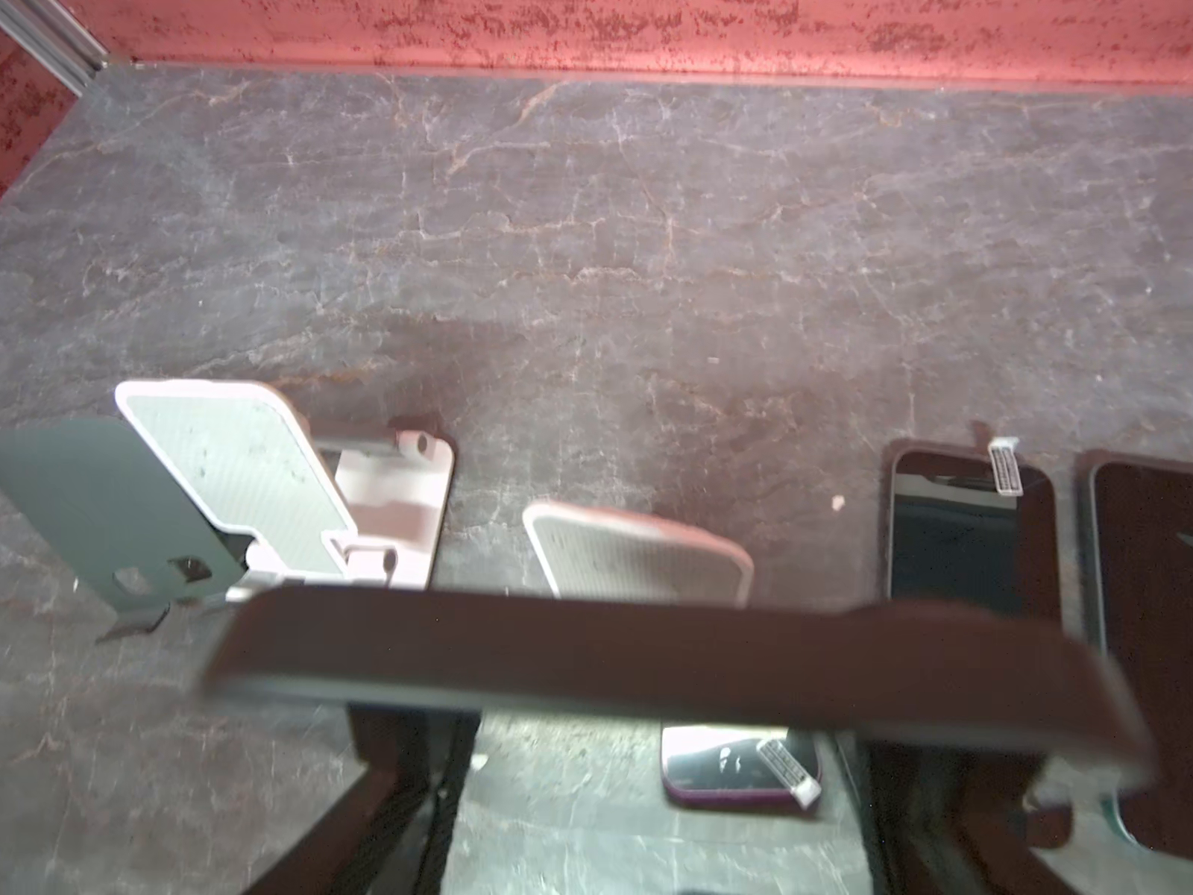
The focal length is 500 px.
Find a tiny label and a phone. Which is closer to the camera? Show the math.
Tiny label: at (1003, 445), depth ≈ 23.9 cm
Phone: at (1187, 588), depth ≈ 21.4 cm
Comparison: 21.4 < 23.9
Closer to the camera: phone
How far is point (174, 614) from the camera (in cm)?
26.7
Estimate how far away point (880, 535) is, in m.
0.244
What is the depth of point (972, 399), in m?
0.262
